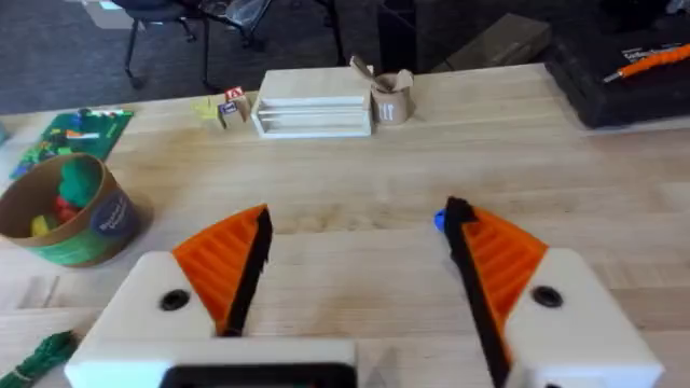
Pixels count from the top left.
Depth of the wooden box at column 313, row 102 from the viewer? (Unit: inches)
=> about 24.8 in
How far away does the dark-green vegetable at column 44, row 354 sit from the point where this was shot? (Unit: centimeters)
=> about 45.3 cm
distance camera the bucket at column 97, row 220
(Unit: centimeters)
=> about 50.1 cm
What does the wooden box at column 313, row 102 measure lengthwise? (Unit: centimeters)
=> about 19.5 cm
